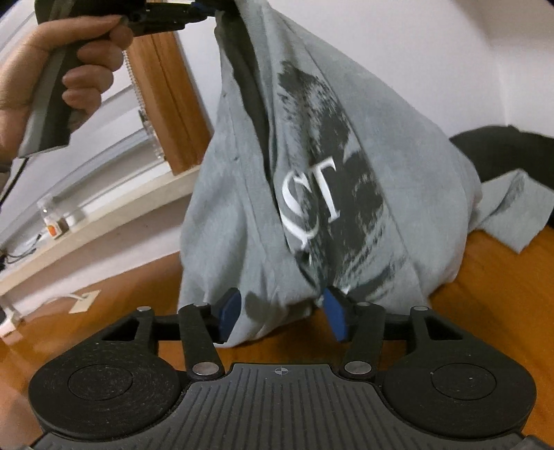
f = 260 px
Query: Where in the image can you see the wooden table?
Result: <501, 294>
